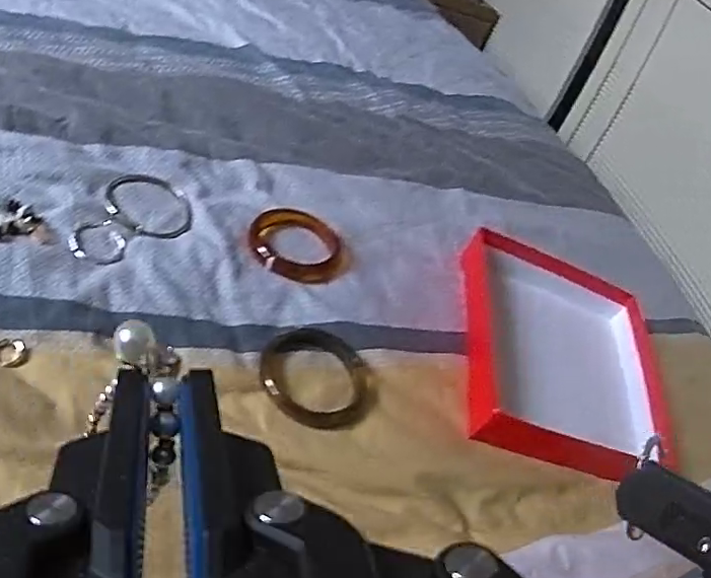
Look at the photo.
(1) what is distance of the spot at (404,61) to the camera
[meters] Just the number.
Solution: 0.939
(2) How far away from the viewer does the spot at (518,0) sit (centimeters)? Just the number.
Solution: 185.6
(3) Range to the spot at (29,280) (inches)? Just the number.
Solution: 14.1
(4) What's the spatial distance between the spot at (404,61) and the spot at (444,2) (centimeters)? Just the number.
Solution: 107.0
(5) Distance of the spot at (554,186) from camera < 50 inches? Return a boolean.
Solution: true
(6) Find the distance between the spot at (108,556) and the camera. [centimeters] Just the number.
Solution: 7.1
